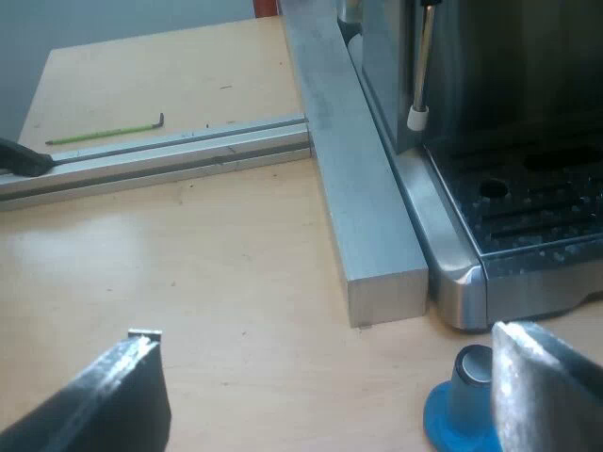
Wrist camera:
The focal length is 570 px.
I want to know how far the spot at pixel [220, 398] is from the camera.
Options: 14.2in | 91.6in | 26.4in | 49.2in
14.2in
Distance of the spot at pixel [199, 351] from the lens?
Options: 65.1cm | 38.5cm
38.5cm
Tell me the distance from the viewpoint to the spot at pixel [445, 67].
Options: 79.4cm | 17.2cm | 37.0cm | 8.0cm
37.0cm
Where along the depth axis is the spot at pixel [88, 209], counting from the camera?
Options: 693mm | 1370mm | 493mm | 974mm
493mm
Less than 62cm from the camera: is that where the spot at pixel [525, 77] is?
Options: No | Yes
Yes
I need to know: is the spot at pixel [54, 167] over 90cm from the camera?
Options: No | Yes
No
